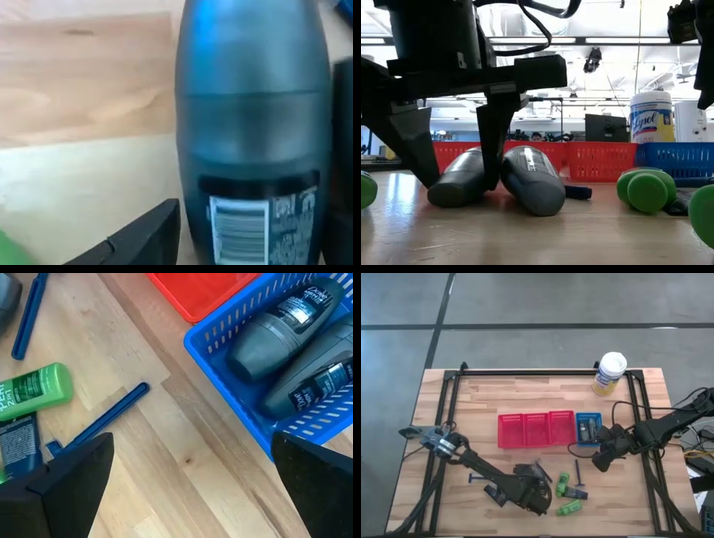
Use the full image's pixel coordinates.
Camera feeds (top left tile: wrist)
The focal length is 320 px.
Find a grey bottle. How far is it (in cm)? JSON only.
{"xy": [250, 145], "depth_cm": 8.0}
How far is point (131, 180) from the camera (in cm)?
11.5
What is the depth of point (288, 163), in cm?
8.1
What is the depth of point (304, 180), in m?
0.083
